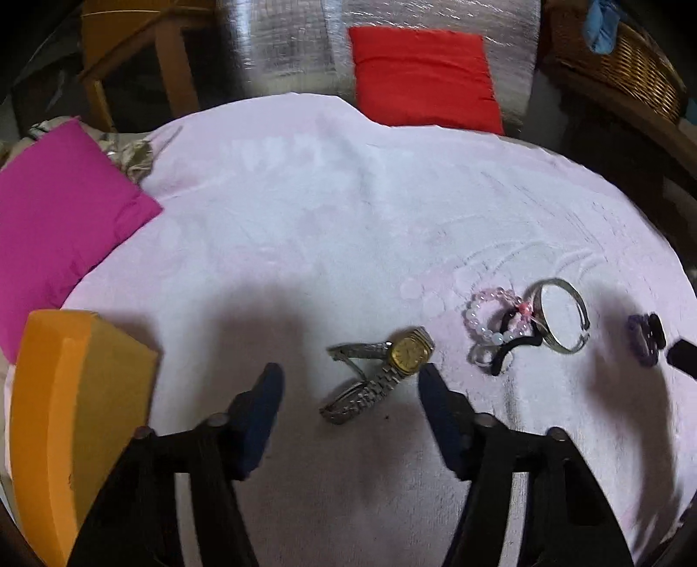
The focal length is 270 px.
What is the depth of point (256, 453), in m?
0.074
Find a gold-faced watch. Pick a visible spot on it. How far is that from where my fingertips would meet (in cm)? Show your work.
Where the fingertips would meet: at (347, 369), depth: about 13.1 cm
Gold-faced watch: at (410, 351), depth: about 16.0 cm
Forward = object depth - fingertip depth = 16.0 - 13.1 = 2.9 cm
Right of the fingertips: about 3.9 cm
Down from the fingertips: about -0.3 cm
Total distance = sqrt(forward^2 + right^2 + down^2) = sqrt(2.9^2 + 3.9^2 + (-0.3)^2) = 4.9 cm
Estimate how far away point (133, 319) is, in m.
0.189
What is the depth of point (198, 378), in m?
0.157
